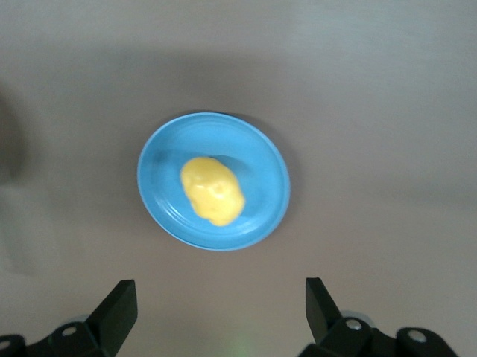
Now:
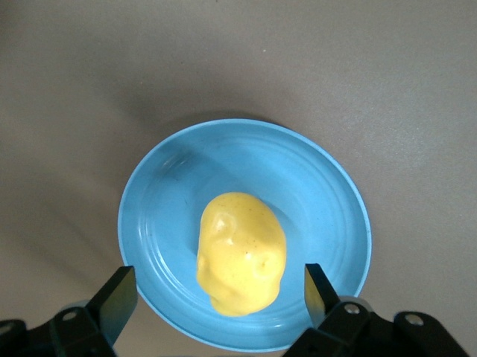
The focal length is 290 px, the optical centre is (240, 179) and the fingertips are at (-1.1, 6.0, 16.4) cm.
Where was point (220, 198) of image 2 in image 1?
[186, 166]
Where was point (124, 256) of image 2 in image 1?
[153, 216]
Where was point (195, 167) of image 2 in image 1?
[168, 157]
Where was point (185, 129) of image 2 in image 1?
[148, 141]
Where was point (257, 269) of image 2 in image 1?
[217, 192]
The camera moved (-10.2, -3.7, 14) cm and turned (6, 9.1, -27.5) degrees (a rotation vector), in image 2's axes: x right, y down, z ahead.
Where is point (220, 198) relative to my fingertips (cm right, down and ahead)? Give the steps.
In image 1: (186, 166)
Lens distortion: small
With the camera's turn undone = (186, 166) rotated by (-6, -9.1, 27.5) degrees = (144, 160)
Parallax in x = 144 − 220 = -76 px
Pixels from centre = 144 − 240 = -96 px
Depth = (focal length × move right − pixels from centre × move ahead) / parallax = (290 × (-10.2) − (-96) × 14) / (-76) = (-2958 − (-1344)) / (-76) = -1614 / (-76) = 21.2 cm
Right of the camera = (x − centre x) × depth / focal length = (220 − 240) × 21.2 / 290 = -1.5 cm
Down from the camera = (y − centre y) × depth / focal length = (198 − 179) × 21.2 / 290 = 1.4 cm
From the fingertips = (right, down, depth) − fingertips = (-1.5, 1.4, 21.2) − (-1.1, 6.0, 16.4) = (-0.4, -4.6, 4.8) cm
Between the fingers? no
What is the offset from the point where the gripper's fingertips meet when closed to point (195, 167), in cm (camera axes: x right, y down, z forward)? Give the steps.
In image 1: (168, 157)
Lens distortion: small
With the camera's turn undone = (168, 157) rotated by (-6, -9.1, 27.5) degrees = (132, 143)
Parallax in x = 132 − 195 = -63 px
Pixels from centre = 132 − 240 = -108 px
Depth = (focal length × move right − pixels from centre × move ahead) / parallax = (290 × (-10.2) − (-108) × 14) / (-63) = (-2958 − (-1512)) / (-63) = -1446 / (-63) = 23.0 cm
Right of the camera = (x − centre x) × depth / focal length = (195 − 240) × 23.0 / 290 = -3.6 cm
Down from the camera = (y − centre y) × depth / focal length = (167 − 179) × 23.0 / 290 = -1.0 cm
From the fingertips = (right, down, depth) − fingertips = (-3.6, -1.0, 23.0) − (-1.1, 6.0, 16.4) = (-2.5, -7.0, 6.6) cm
Between the fingers? no
